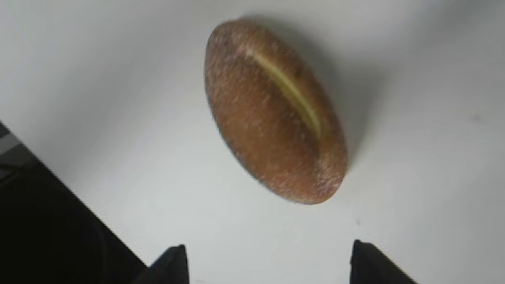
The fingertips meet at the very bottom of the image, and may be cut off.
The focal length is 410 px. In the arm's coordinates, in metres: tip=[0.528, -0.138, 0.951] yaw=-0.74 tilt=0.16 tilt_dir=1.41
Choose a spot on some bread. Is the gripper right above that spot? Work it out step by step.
Bread: pixel (274, 110)
Spot straight below the gripper: (281, 176)
Error right in the picture ≈ -0.003 m
Error up in the picture ≈ 0.036 m
Picture right, in the arm's axes = (cos(yaw), sin(yaw)) = (cos(-0.74), sin(-0.74)) = (0.738, -0.674)
Picture up, in the arm's axes = (-sin(yaw), cos(yaw)) = (0.674, 0.738)
Move = error right * picture right + error up * picture up = -0.003 * (0.738, -0.674) + 0.036 * (0.674, 0.738) = (0.022, 0.029) m
Target = tip + move = (0.528, -0.138) + (0.022, 0.029) = (0.550, -0.109) m
Distance to move = sqrt(0.022^2 + 0.029^2) = 0.036 m
Lined up (within 0.02 m)? 0.036 >= 0.02, so no
